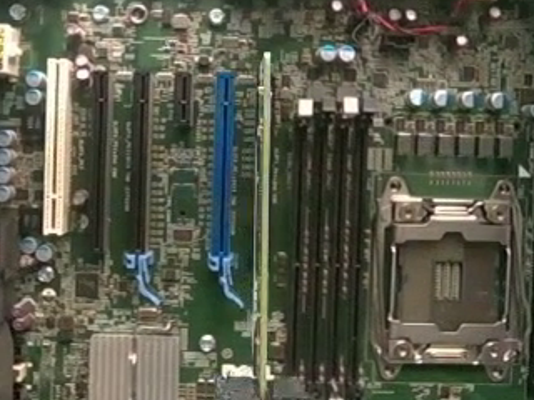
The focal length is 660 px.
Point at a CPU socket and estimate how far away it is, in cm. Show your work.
Location: (448, 277)
Edges: (446, 363), (448, 200)
Size in the image = sqrt((448 - 446)**2 + (363 - 200)**2) = 163 px
True size ~ 8.3 cm
Depth = focal length * true size / size in the image = 660 * 8.3 / 163 = 33.6 cm
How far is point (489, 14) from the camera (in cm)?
33.2
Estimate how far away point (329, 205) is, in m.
0.33
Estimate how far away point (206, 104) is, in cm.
33.2
